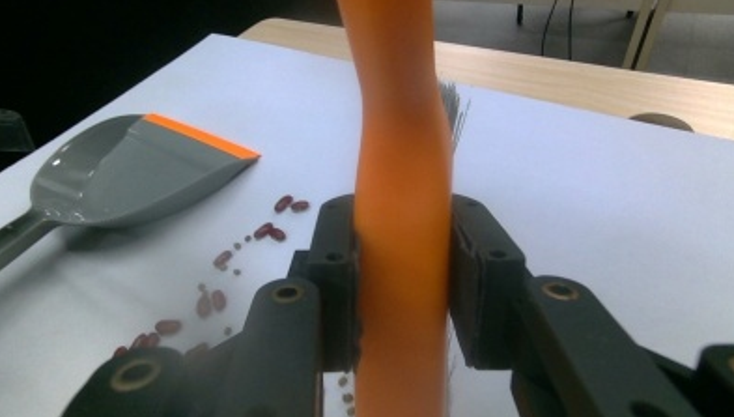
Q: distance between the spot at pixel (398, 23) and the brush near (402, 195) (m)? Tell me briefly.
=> The distance separating the spot at pixel (398, 23) and the brush near (402, 195) is roughly 0.034 m.
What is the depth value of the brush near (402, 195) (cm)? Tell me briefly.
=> The distance between the lens and the brush near (402, 195) is 8.6 cm.
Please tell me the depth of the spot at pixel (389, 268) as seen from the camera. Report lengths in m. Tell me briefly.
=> The camera sees the spot at pixel (389, 268) at a depth of 0.088 m.
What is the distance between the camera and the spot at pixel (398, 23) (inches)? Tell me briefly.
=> Measured from the camera, the spot at pixel (398, 23) is 3.0 in away.
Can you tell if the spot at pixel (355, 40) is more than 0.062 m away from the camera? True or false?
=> True.
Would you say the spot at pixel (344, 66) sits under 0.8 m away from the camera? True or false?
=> True.
